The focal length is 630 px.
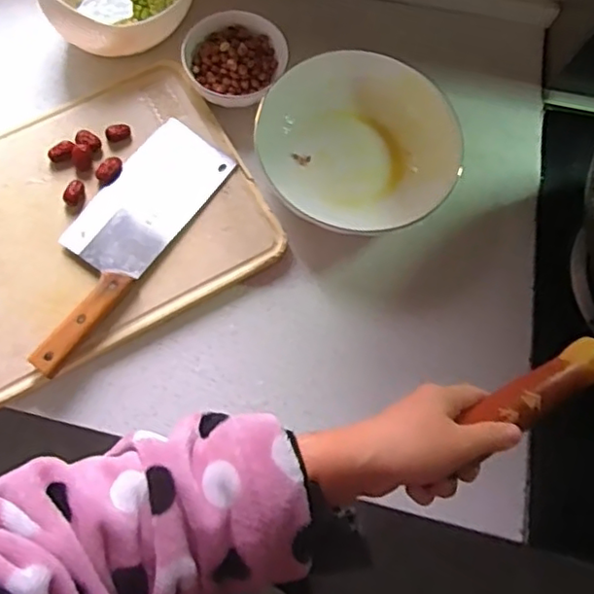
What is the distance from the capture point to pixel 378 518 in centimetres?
141.8

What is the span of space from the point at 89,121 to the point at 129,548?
490 millimetres

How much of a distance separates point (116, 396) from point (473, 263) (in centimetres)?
39.4

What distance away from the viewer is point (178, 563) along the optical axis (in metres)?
0.366

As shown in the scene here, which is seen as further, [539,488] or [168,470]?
[539,488]

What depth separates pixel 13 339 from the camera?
598mm

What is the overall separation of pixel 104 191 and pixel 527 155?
19.21 inches

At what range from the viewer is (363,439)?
41.4cm

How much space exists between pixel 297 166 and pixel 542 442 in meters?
0.395

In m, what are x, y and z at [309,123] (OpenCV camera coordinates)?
(0.013, -0.196, 0.693)

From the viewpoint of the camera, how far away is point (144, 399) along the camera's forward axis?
629mm

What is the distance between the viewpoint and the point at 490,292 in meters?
0.693

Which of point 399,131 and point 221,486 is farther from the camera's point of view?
point 399,131

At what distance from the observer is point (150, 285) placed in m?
0.634

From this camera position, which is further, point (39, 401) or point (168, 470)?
point (39, 401)

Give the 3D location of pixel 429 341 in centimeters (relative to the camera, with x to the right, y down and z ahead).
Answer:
(12.7, 3.9, 67.4)

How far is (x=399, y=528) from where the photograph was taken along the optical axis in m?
1.415

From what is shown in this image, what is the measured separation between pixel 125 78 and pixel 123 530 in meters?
0.533

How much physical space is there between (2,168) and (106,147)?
116mm

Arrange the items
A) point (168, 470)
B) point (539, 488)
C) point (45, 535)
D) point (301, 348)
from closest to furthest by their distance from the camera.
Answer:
point (45, 535), point (168, 470), point (301, 348), point (539, 488)

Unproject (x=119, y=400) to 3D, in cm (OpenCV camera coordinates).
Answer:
(-17.8, 9.9, 62.4)

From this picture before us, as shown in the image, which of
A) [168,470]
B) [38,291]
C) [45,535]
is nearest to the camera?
[45,535]

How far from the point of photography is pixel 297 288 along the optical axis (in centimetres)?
67.1
